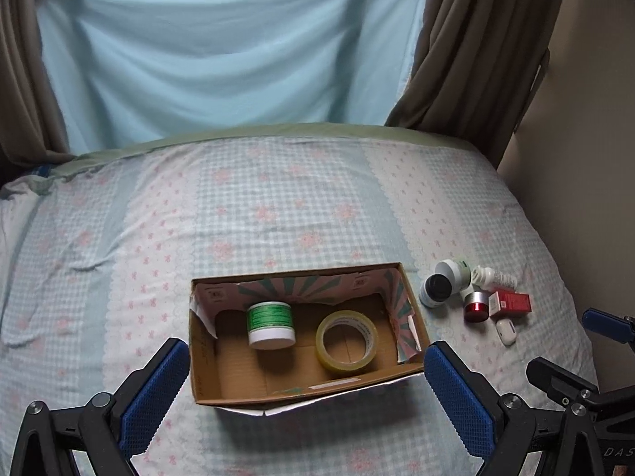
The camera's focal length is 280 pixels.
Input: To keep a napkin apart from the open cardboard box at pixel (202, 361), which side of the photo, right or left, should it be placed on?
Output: right
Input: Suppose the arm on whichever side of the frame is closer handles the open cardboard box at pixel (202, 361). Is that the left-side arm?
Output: yes
